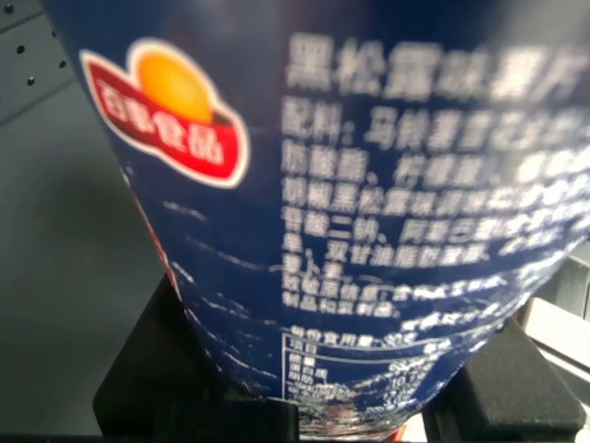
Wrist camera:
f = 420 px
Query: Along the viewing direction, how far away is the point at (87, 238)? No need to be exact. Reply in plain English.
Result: I'd estimate 235 millimeters.
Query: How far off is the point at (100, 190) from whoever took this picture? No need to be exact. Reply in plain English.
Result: About 251 millimeters.
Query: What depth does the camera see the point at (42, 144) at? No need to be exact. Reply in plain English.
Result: 253 millimeters.
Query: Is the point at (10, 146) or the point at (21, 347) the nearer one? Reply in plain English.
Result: The point at (21, 347), by the look of it.
